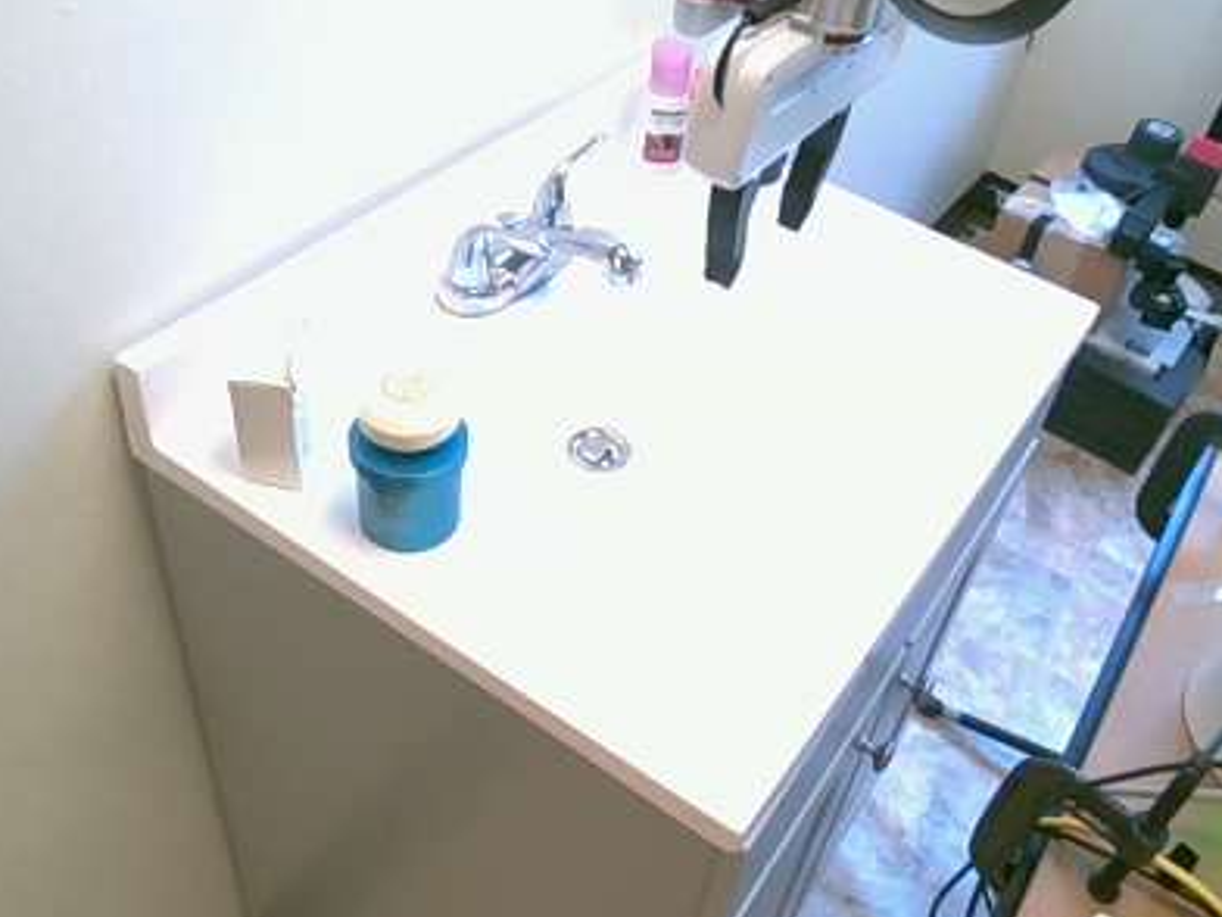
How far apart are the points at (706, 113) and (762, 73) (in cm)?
3.8
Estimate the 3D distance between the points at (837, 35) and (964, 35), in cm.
13.5
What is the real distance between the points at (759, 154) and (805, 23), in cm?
7.2
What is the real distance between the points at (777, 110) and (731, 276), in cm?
12.7
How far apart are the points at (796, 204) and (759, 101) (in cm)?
18.5
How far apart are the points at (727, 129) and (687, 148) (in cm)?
2.9
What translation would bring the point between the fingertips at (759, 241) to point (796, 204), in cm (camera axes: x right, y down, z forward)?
2.6, -2.7, 1.6
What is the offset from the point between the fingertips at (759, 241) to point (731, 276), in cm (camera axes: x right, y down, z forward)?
-2.0, 2.6, -3.7
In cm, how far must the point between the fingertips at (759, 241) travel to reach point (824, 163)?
6.5
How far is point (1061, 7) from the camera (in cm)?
52.3
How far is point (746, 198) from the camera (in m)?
0.714
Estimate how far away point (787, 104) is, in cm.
67.3
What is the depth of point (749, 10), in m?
0.615
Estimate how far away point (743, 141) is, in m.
0.649
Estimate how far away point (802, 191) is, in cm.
81.0
